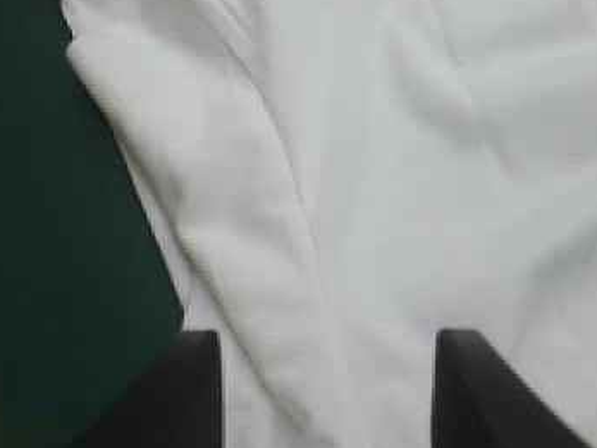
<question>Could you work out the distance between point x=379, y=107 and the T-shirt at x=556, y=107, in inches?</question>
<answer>2.9</answer>
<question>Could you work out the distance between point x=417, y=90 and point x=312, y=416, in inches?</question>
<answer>5.4</answer>
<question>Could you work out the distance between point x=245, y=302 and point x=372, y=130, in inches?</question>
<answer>3.4</answer>
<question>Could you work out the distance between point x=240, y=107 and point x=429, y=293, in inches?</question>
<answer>4.1</answer>
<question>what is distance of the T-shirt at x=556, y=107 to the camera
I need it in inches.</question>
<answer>13.7</answer>
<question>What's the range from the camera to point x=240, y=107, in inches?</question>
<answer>13.4</answer>
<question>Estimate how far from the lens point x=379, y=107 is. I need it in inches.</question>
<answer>13.6</answer>
